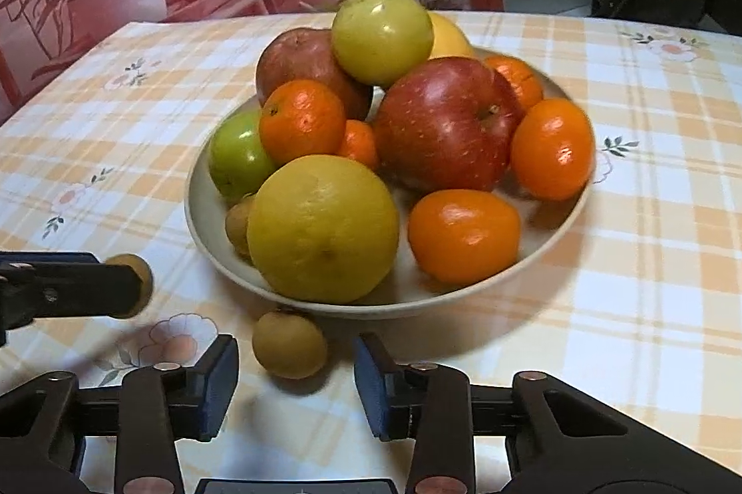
The range from the camera to the small round brown fruit is 16.7cm.
The big yellow citrus appears at a camera distance of 16.3cm.
The width of the small round brown fruit is 2.7cm.
The width across the big yellow citrus works out to 5.5cm.
The checked tablecloth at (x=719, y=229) sits 16.1cm from the camera.
